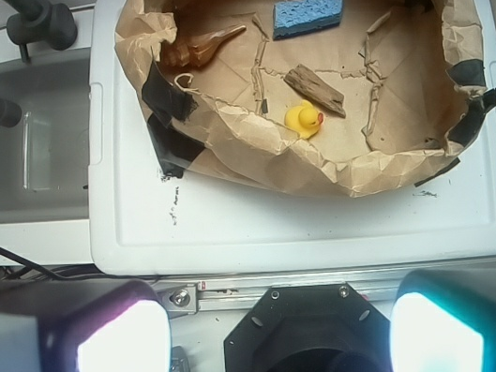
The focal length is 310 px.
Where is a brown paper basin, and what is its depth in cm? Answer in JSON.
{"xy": [266, 148], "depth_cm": 18.4}
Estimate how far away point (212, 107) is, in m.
0.186
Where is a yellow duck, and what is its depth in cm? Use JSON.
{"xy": [305, 120], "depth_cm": 27.5}
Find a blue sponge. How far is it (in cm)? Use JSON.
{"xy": [308, 14], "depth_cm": 28.4}
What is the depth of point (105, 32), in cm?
31.1
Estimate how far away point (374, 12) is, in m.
0.299
